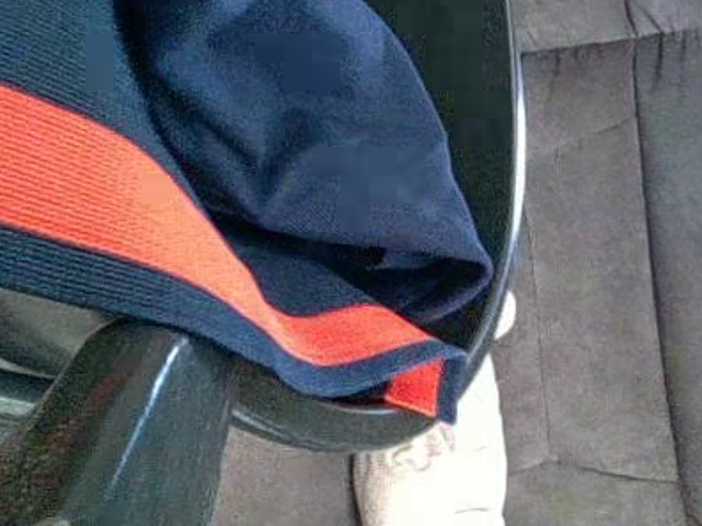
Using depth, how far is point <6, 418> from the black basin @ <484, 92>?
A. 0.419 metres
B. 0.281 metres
B
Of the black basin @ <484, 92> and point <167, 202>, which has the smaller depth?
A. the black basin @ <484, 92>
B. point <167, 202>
B
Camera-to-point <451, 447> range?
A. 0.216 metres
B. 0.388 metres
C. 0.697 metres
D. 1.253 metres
C
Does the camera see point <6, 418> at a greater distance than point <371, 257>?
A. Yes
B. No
B
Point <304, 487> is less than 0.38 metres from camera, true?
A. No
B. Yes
A
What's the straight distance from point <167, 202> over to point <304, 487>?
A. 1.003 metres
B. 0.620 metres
B
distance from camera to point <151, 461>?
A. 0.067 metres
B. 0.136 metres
A
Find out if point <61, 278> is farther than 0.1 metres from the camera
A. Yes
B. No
B
